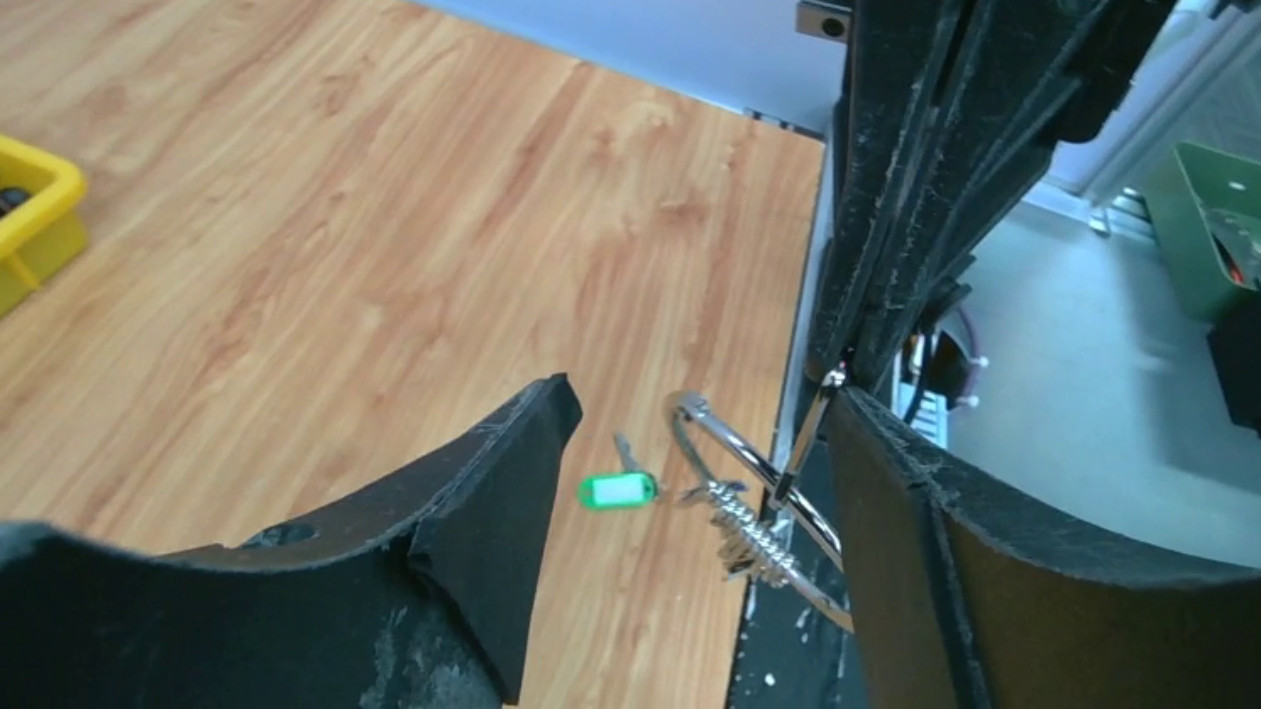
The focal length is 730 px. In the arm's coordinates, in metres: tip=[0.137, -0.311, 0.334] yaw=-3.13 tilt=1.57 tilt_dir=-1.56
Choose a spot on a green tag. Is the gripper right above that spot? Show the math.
Green tag: at (625, 489)
Where the gripper would land: (578, 707)
Error right in the picture ≈ 0.016 m
Error up in the picture ≈ 0.126 m
Picture right, in the arm's axes = (cos(yaw), sin(yaw)) = (cos(-3.13), sin(-3.13)) = (-1.000, -0.012)
Picture up, in the arm's axes = (-sin(yaw), cos(yaw)) = (0.012, -1.000)
Move = error right × picture right + error up × picture up = 0.016 × (-1.000, -0.012) + 0.126 × (0.012, -1.000) = (-0.014, -0.126) m
New position = tip + move = (0.137, -0.311) + (-0.014, -0.126) = (0.123, -0.437) m
Distance to move = √((-0.014)² + (-0.126)²) = 0.127 m
Lined up (within 0.02 m)? 0.127 ≥ 0.02, so no
